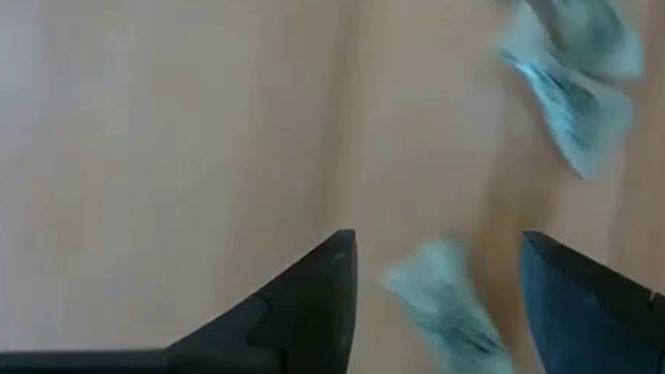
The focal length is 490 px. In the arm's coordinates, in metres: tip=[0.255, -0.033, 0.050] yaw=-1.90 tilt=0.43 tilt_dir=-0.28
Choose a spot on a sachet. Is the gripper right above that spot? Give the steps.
Sachet: at (447, 322)
Where the gripper would land: (430, 237)
Error right in the picture ≈ 0.006 m
Error up in the picture ≈ -0.029 m
Picture right, in the arm's axes = (cos(yaw), sin(yaw)) = (cos(-1.90), sin(-1.90)) = (-0.323, -0.946)
Picture up, in the arm's axes = (-sin(yaw), cos(yaw)) = (0.946, -0.323)
Move = error right × picture right + error up × picture up = 0.006 × (-0.323, -0.946) + (-0.029) × (0.946, -0.323) = (-0.029, 0.004) m
Target = tip + move = (0.255, -0.033) + (-0.029, 0.004) = (0.226, -0.029) m
Length of the move = √((-0.029)² + 0.004²) = 0.029 m
Lined up (within 0.02 m)? 0.029 ≥ 0.02, so no
